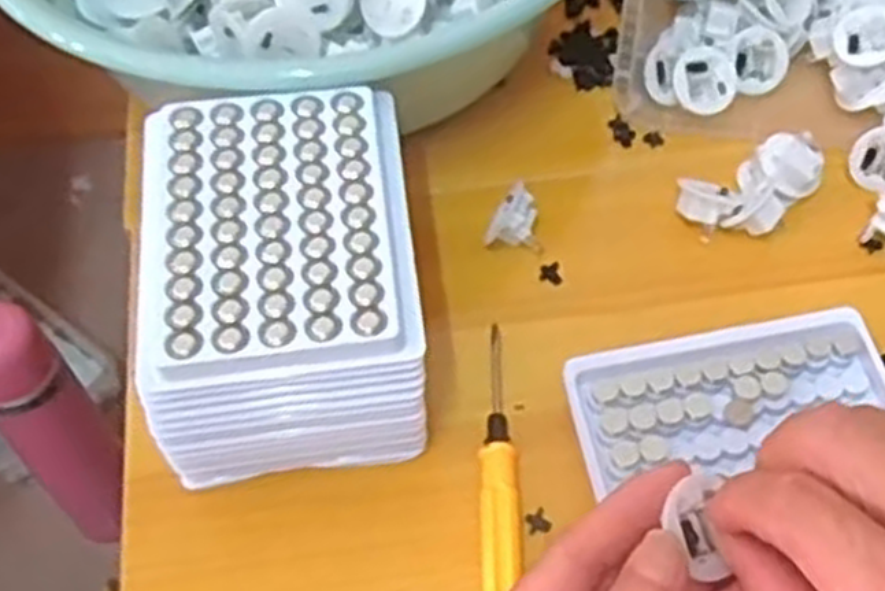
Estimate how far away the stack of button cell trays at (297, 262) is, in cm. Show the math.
Edges: (274, 93), (274, 474)
True size: about 15.3 cm
Size in pixels = 474 - 93 = 381 px
Focal length: about 1060 px
Depth = focal length * true size / size in pixels = 1060 * 15.3 / 381 = 42.6 cm
